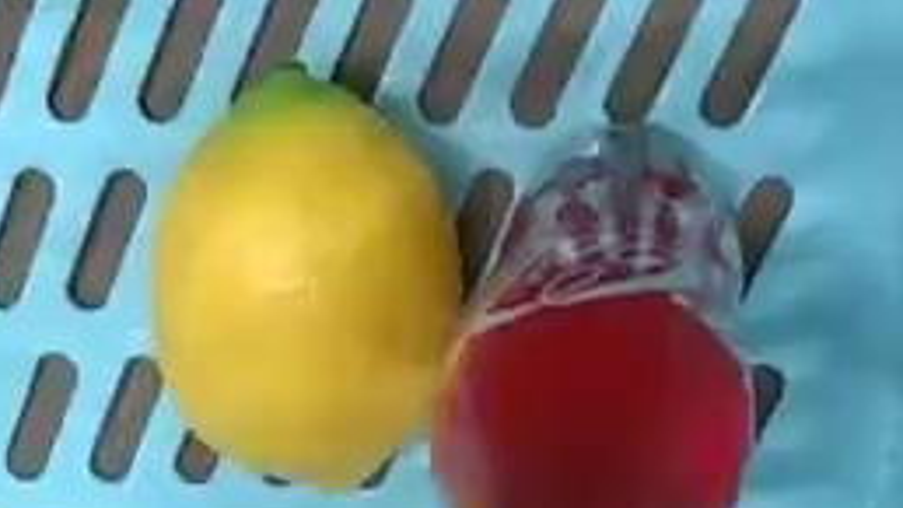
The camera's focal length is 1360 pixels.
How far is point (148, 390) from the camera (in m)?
0.336
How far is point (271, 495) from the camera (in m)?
0.341
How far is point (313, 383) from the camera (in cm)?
27.3
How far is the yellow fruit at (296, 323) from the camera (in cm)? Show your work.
Physical span ≈ 8.2 cm
Opposite edges: (264, 474), (346, 94)
Apparent span = √((346 - 264)² + (474 - 94)²) = 389 px
Distance = focal length · physical span / apparent span = 1360 · 8.2 / 389 = 28.7 cm
